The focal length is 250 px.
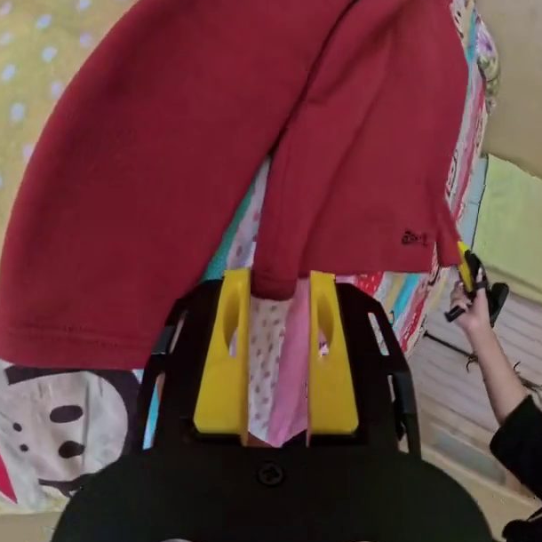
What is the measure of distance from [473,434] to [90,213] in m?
3.170

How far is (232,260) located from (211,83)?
0.122 meters

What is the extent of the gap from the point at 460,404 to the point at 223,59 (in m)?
3.005

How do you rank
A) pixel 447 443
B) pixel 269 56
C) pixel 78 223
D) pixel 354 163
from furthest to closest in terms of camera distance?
pixel 447 443
pixel 354 163
pixel 269 56
pixel 78 223

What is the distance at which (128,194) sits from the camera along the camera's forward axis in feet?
0.381

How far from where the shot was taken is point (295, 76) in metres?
0.157

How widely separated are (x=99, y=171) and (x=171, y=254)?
0.063 m

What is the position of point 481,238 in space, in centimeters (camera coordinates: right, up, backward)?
(163.5, 26.9, -152.9)

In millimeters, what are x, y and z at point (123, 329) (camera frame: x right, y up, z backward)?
(-86, -33, -129)

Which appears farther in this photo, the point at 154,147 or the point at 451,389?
the point at 451,389

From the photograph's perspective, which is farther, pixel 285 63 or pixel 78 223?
pixel 285 63

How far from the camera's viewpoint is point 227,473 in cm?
4.5

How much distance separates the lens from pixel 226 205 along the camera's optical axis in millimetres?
161

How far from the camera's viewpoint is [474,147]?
2.650ft

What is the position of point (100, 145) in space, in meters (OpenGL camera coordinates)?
(-0.082, 0.061, -0.097)

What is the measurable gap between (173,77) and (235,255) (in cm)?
12.7

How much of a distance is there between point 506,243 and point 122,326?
91.17 inches

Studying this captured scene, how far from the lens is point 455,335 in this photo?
1.986 metres

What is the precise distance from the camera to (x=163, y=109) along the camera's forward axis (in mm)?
111

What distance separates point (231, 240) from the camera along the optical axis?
0.600 feet

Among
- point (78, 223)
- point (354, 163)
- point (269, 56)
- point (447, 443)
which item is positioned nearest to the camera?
point (78, 223)

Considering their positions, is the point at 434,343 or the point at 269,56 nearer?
the point at 269,56

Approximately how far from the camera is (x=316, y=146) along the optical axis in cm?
18.2
